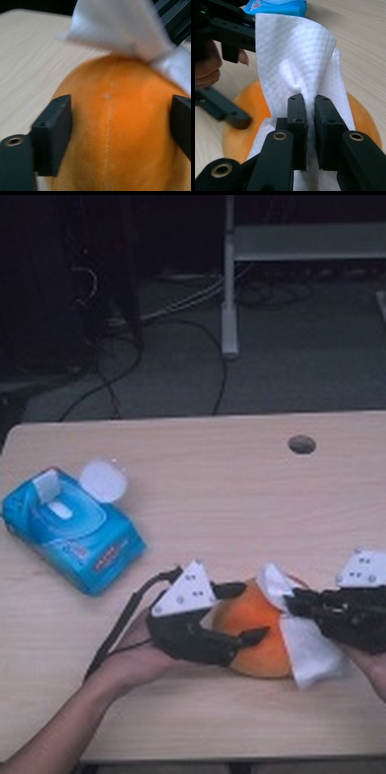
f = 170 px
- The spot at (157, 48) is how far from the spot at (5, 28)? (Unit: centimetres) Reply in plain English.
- They're about 44.0 cm apart.
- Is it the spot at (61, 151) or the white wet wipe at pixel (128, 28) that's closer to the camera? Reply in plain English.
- Pretty sure it's the spot at (61, 151).
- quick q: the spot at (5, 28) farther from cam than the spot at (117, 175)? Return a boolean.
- true
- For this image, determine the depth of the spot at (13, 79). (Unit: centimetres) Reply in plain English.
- I'd say 27.5 cm.
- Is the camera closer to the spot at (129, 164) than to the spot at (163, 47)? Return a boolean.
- true
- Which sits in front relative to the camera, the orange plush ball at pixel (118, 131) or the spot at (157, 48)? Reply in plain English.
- That would be the orange plush ball at pixel (118, 131).
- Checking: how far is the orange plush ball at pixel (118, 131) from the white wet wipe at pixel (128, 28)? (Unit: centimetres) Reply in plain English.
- About 5.9 cm apart.
